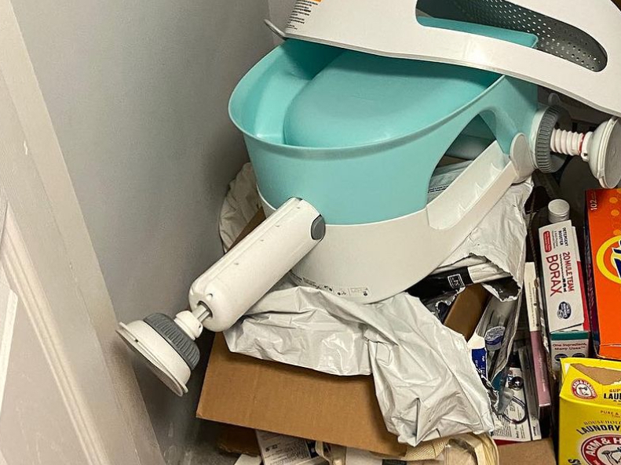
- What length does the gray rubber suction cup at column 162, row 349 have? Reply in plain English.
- Around 9 centimetres, longest side.
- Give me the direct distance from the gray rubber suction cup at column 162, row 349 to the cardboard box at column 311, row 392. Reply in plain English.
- ~26 centimetres
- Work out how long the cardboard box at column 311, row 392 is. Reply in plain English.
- My estimate is 38 centimetres.
